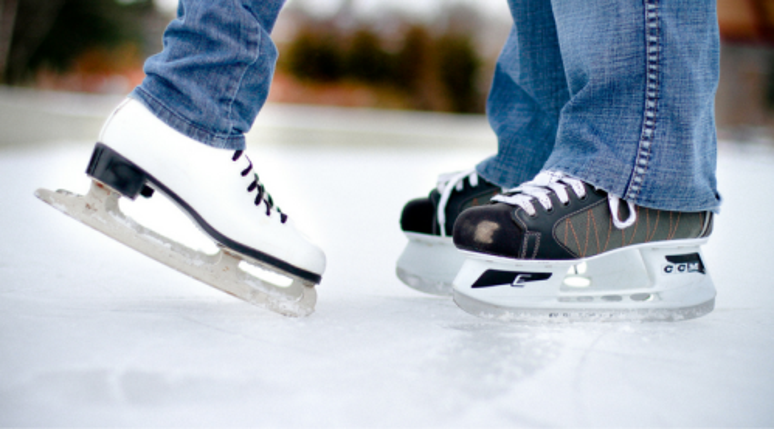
The jeans cuff at (186, 124) — depth? -> 0.759 metres, roughly.
How far is the jeans cuff at (186, 124) to the black hockey skate at (582, 256)? -> roughly 0.437 metres
camera to the white figure skate at (203, 202) distance pls -> The depth is 0.763 metres.
Could you estimate how far the black hockey skate at (582, 256) is from the camera? -> Somewhere near 0.791 metres.
What depth does the camera see the spot at pixel (163, 181) at? -> The camera is 0.765 metres from the spot at pixel (163, 181).
